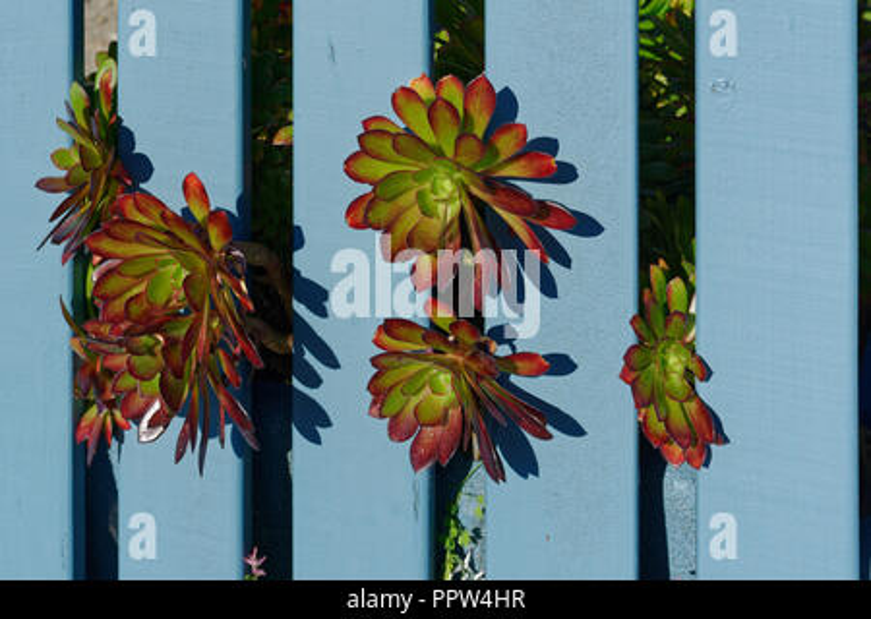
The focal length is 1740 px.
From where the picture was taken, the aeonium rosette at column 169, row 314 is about 1.067 metres away.
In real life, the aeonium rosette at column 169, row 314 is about 0.165 metres long.
